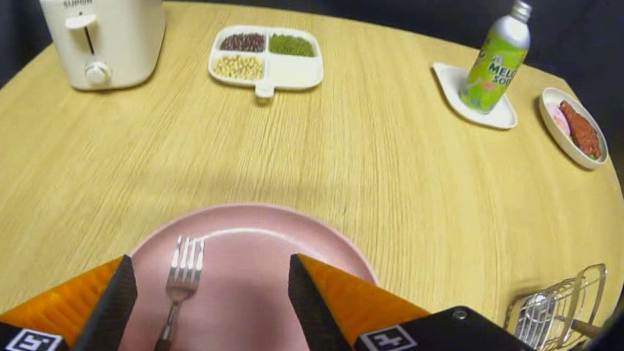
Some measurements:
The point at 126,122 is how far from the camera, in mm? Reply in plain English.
The estimated depth of the point at 126,122 from the camera is 344 mm.
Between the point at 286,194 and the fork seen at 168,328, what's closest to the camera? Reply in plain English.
When the point at 286,194 and the fork seen at 168,328 are compared by distance to the camera, the closer is the fork seen at 168,328.
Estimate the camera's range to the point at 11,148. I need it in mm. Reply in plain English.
In this image, the depth of the point at 11,148 is roughly 276 mm.
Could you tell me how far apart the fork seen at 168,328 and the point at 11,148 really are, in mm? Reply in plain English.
From the fork seen at 168,328 to the point at 11,148 it is 318 mm.
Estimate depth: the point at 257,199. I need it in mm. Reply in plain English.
In camera coordinates, the point at 257,199 has a depth of 315 mm.
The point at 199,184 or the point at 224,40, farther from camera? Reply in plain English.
Measured from the camera, the farther of the point at 199,184 and the point at 224,40 is the point at 224,40.
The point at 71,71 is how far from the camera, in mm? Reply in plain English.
The distance from the camera to the point at 71,71 is 321 mm.
